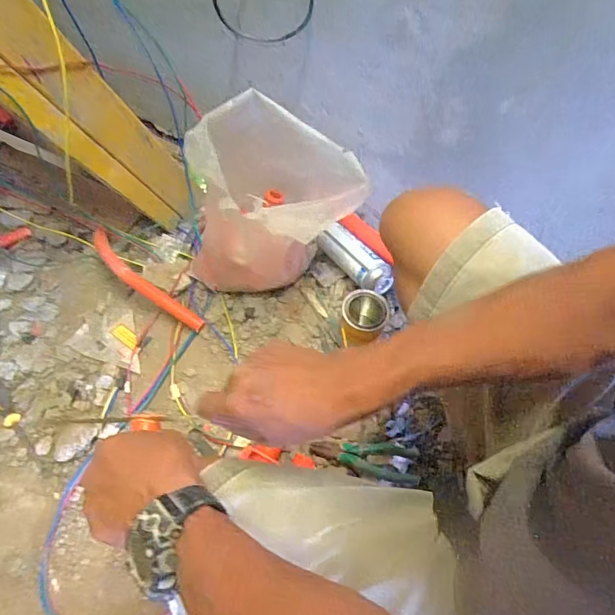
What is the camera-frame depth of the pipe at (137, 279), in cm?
88.1
